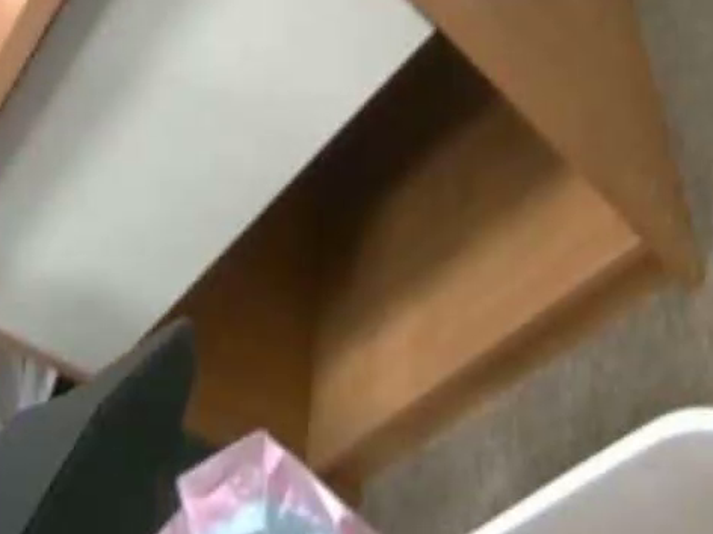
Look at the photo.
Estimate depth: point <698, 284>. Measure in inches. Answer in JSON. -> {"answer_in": 21.5}
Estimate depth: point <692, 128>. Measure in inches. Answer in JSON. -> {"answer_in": 23.4}
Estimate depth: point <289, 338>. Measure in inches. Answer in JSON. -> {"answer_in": 30.1}
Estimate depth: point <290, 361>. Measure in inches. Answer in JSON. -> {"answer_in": 29.7}
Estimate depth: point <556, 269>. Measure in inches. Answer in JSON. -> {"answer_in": 22.5}
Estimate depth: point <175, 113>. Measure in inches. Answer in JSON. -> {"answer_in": 16.9}
